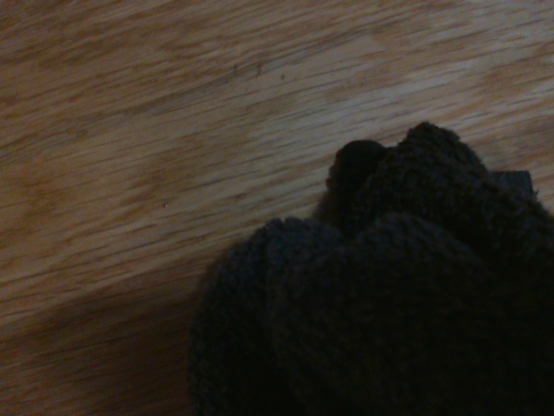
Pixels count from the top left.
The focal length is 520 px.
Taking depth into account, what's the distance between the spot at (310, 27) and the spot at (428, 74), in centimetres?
3.9 centimetres
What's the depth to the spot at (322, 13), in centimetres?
16.5 centimetres
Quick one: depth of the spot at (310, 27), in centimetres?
16.4 centimetres
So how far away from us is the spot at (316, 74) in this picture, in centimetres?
16.2 centimetres
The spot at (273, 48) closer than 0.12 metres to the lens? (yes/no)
no
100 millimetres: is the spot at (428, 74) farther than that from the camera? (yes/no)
yes
